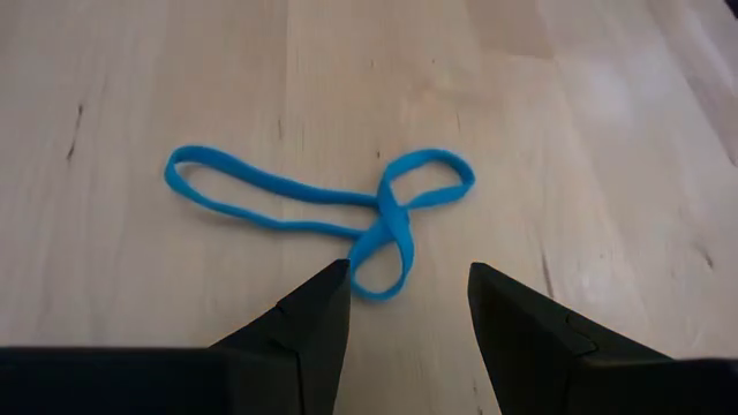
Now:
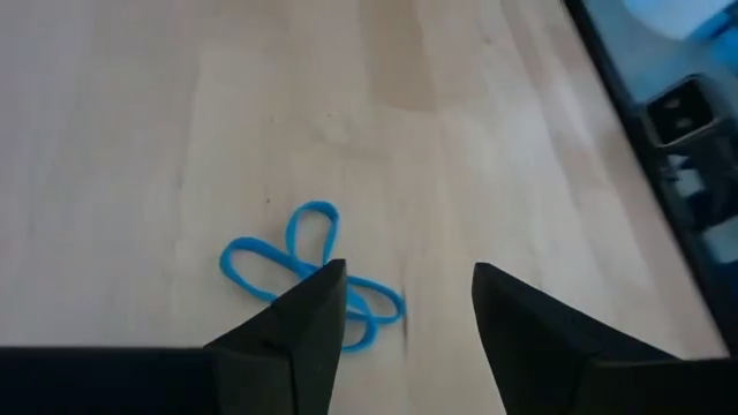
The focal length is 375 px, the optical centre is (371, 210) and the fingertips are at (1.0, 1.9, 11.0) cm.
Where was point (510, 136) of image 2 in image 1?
[639, 82]
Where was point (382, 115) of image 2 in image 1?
[492, 61]
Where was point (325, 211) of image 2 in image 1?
[448, 161]
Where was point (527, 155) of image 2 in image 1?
[663, 102]
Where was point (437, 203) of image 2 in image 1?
[569, 156]
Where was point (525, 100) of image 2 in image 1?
[650, 41]
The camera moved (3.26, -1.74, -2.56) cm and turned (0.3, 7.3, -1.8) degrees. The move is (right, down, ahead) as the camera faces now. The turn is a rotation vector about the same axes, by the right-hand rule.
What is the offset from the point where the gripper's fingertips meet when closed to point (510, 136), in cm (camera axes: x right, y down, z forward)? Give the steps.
Same point in image 1: (639, 82)
Lens distortion: small
With the camera's turn undone = (639, 82) rotated by (-0.3, -7.3, 1.8) degrees = (576, 101)
Parallax in x = 576 - 510 = 66 px
Pixels from centre = 576 - 371 = 205 px
Depth = (focal length × move right - pixels from centre × move ahead) / parallax = (375 × 3.26 - 205 × (-2.56)) / 66 = (1222.5 - (-524.8)) / 66 = 1747.3 / 66 = 26.5 cm
Right of the camera = (x - centre x) × depth / focal length = (510 - 371) × 26.5 / 375 = 9.8 cm
Down from the camera = (y - centre y) × depth / focal length = (136 - 210) × 26.5 / 375 = -5.2 cm
Offset = (right, down, depth) - fingertips = (9.8, -5.2, 26.5) - (1.0, 1.9, 11.0) = (8.8, -7.1, 15.5) cm
Between the fingers? no
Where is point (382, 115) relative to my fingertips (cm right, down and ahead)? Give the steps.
Same point in image 1: (492, 61)
Lens distortion: small
With the camera's turn undone = (492, 61) rotated by (-0.3, -7.3, 1.8) degrees = (445, 71)
Parallax in x = 445 - 382 = 63 px
Pixels from centre = 445 - 371 = 74 px
Depth = (focal length × move right - pixels from centre × move ahead) / parallax = (375 × 3.26 - 74 × (-2.56)) / 63 = (1222.5 - (-189.44)) / 63 = 1411.94 / 63 = 22.4 cm
Right of the camera = (x - centre x) × depth / focal length = (382 - 371) × 22.4 / 375 = 0.7 cm
Down from the camera = (y - centre y) × depth / focal length = (115 - 210) × 22.4 / 375 = -5.7 cm
Offset = (right, down, depth) - fingertips = (0.7, -5.7, 22.4) - (1.0, 1.9, 11.0) = (-0.3, -7.6, 11.4) cm
Between the fingers? no
